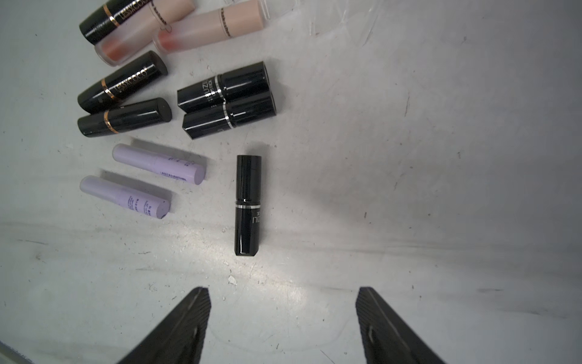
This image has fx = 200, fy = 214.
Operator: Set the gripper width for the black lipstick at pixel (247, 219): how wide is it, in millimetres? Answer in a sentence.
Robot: The black lipstick at pixel (247, 219) is roughly 20 mm across.
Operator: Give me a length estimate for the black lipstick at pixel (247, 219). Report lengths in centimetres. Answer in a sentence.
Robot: The object referred to as the black lipstick at pixel (247, 219) is roughly 7.4 cm long.
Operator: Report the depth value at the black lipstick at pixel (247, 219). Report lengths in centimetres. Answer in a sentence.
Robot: Along the camera's viewing axis, the black lipstick at pixel (247, 219) is 16.0 cm out.
